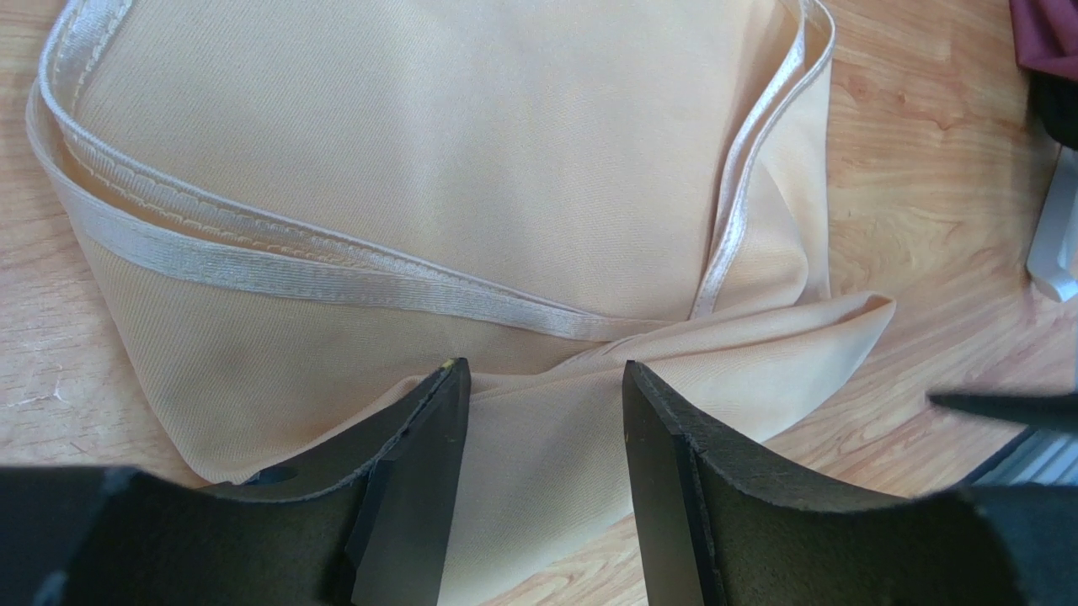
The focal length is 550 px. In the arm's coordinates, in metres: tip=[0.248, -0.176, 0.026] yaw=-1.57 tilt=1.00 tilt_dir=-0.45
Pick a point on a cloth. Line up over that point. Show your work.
Cloth: at (387, 186)
Where the gripper would land: (512, 370)
Offset right in the picture ≈ -0.038 m
Offset up in the picture ≈ 0.050 m
Picture right, in the arm's axes = (cos(yaw), sin(yaw)) = (cos(-1.57), sin(-1.57)) = (0.001, -1.000)
Picture up, in the arm's axes = (-sin(yaw), cos(yaw)) = (1.000, 0.001)
Move = offset right · picture right + offset up · picture up = -0.038 · (0.001, -1.000) + 0.050 · (1.000, 0.001) = (0.050, 0.038) m
Target = tip + move = (0.248, -0.176) + (0.050, 0.038) = (0.298, -0.138) m
Distance to move = √(0.050² + 0.038²) = 0.063 m
Lined up already (within 0.02 m)? 0.063 ≥ 0.02, so no
